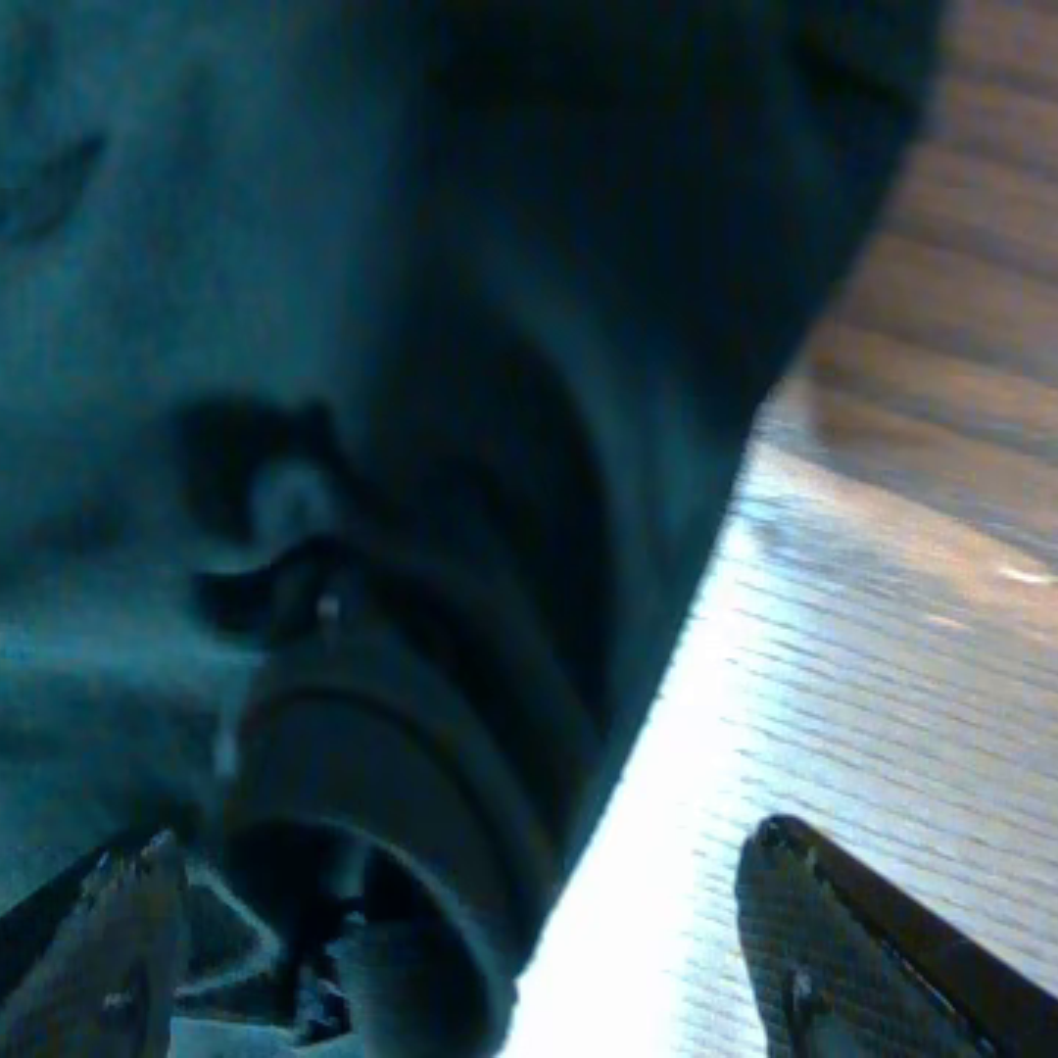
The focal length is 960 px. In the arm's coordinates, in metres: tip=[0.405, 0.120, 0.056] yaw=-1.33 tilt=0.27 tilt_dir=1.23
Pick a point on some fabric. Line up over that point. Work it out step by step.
Fabric: at (63, 307)
Where the gripper would land: (523, 696)
Gap right in the picture ≈ -0.056 m
Gap up in the picture ≈ 0.052 m
Picture right, in the arm's axes = (cos(yaw), sin(yaw)) = (cos(-1.33), sin(-1.33)) = (0.238, -0.971)
Picture up, in the arm's axes = (-sin(yaw), cos(yaw)) = (0.971, 0.238)
Move = gap right × picture right + gap up × picture up = -0.056 × (0.238, -0.971) + 0.052 × (0.971, 0.238) = (0.037, 0.067) m
New position = tip + move = (0.405, 0.120) + (0.037, 0.067) = (0.442, 0.187) m
Length of the move = √(0.037² + 0.067²) = 0.077 m
Lined up already (within 0.02 m)? 0.077 ≥ 0.02, so no
